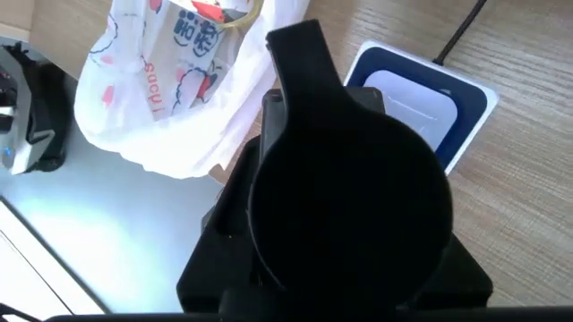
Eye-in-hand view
What's the camera's distance to pixel (x=543, y=272) in m? No need to be exact. Answer in JSON.
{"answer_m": 0.22}

Estimate how far from the lens pixel (x=563, y=97) is. Give it in m. No need to be exact. Answer in JSON.
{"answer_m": 0.21}

Say whether pixel (x=484, y=48) is located less than 0.5 m from the camera that shot this. Answer in JSON.
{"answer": true}

Need depth of pixel (x=181, y=80) from the camera. Give it in m. No need to be exact. Answer in JSON.
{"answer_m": 0.35}

Give me the range from the camera to pixel (x=510, y=139). Give it in m. No need to be exact. Answer in JSON.
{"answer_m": 0.22}

In this picture, how far from the camera is pixel (x=21, y=35) in m? No need to be exact. Answer in JSON.
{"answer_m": 0.50}

Distance of pixel (x=131, y=306) from the lens in m? No need to be exact. Answer in JSON.
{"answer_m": 1.54}

